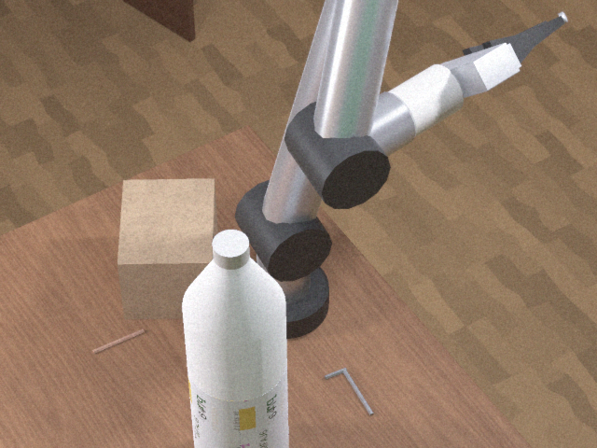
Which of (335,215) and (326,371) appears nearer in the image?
(326,371)

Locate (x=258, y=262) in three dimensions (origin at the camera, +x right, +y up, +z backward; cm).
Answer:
(-3.9, -3.8, -175.0)

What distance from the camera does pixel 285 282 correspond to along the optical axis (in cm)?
174.7

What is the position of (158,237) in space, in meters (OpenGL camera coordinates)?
(-0.139, -0.013, -1.764)

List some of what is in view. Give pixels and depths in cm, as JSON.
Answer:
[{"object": "box", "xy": [163, 243], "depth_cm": 175.9}, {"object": "bottle", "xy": [236, 351], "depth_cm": 149.3}]

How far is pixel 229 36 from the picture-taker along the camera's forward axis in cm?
329.0

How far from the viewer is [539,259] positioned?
292.0 cm

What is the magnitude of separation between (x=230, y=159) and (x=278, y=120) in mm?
1190

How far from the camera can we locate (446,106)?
162.4cm

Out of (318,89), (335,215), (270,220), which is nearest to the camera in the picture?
(318,89)

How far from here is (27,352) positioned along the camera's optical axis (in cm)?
177.9

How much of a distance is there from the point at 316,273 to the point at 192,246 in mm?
133

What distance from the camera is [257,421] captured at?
5.160 feet

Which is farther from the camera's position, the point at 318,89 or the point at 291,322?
the point at 291,322

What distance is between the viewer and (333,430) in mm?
1712

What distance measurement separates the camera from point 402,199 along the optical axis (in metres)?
3.012

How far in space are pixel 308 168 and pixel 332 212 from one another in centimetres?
141.6

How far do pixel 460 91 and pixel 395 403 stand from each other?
0.317 meters
